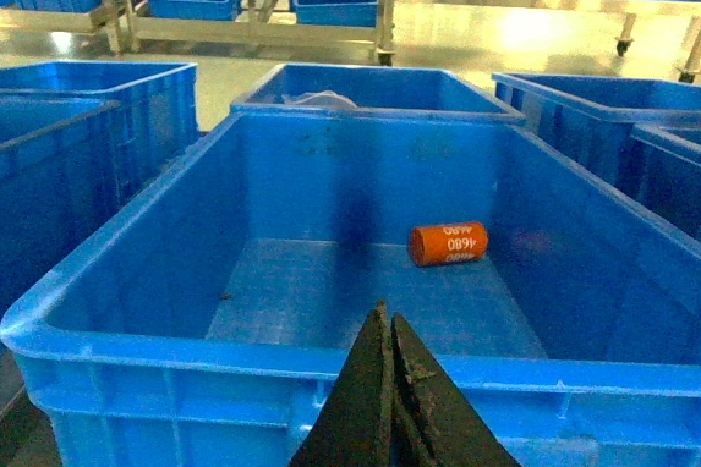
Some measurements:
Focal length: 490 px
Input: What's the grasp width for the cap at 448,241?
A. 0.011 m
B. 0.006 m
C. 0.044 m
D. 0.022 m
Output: C
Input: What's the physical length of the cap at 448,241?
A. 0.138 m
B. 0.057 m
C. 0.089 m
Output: C
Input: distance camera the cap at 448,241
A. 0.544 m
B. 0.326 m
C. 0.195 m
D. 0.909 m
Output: A
